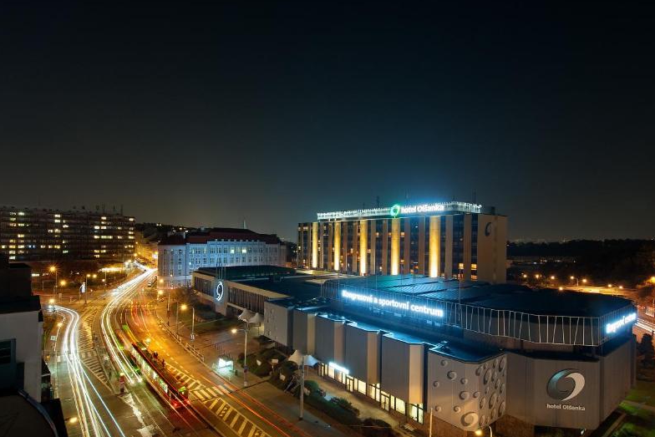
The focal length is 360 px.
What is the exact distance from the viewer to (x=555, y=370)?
30.1 m

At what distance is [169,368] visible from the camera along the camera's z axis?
150 feet

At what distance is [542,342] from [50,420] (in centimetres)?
3448

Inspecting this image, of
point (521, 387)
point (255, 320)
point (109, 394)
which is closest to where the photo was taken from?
point (521, 387)

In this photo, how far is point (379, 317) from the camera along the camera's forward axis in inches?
1701

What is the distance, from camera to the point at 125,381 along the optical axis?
135 feet

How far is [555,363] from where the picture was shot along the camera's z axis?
3009 centimetres

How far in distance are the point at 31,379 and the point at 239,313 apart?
163 feet

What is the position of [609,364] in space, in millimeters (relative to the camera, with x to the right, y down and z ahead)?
(24649, 12999, 31708)

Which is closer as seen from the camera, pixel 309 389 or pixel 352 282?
pixel 309 389

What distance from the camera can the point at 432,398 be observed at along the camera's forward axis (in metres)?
30.4

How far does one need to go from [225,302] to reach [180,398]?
39808 millimetres

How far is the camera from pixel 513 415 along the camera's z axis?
31081mm

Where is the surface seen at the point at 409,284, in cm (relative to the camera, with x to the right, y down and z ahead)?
(1128, 940, 4980)

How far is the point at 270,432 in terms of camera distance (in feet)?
102

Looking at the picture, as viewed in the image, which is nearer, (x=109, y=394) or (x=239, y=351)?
(x=109, y=394)

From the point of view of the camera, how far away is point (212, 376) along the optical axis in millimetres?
43515

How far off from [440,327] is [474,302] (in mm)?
4513

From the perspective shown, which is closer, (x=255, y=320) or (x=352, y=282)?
(x=352, y=282)

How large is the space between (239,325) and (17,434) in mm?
57238

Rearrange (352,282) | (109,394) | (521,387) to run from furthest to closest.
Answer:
(352,282) > (109,394) > (521,387)

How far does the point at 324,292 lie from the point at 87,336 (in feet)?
139

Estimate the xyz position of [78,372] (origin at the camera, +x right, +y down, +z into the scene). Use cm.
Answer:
(-3159, 1969, 4388)
